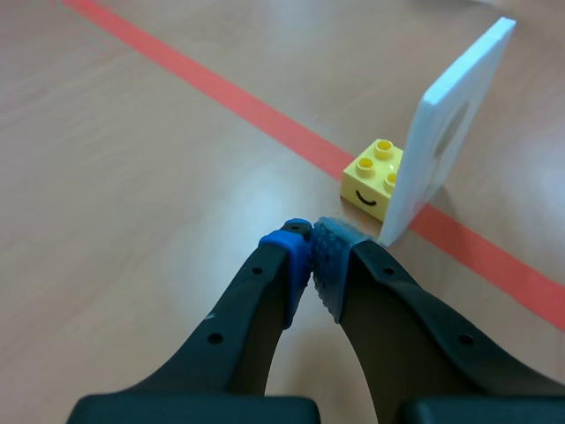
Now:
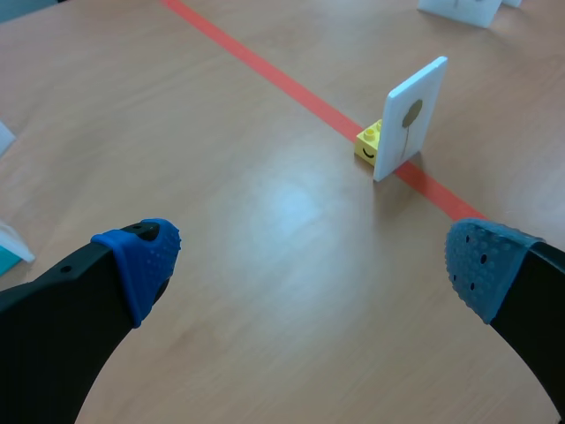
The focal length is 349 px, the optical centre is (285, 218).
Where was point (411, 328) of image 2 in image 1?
out of view
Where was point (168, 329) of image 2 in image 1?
out of view
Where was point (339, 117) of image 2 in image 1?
[310, 139]
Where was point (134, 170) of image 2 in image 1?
out of view
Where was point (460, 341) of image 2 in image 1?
out of view
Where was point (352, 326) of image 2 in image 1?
out of view
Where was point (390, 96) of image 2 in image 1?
[428, 102]
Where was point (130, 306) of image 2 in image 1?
on the gripper
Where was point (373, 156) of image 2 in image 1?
[377, 204]
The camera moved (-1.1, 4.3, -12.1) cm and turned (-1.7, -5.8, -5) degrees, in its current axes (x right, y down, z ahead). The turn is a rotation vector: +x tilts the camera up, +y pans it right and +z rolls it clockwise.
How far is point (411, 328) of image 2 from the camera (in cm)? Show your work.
Same point in image 1: out of view, so can't triangulate
Estimated depth ≈ 22.0 cm
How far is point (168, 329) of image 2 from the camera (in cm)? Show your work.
Same point in image 1: out of view, so can't triangulate
Estimated depth ≈ 22.6 cm
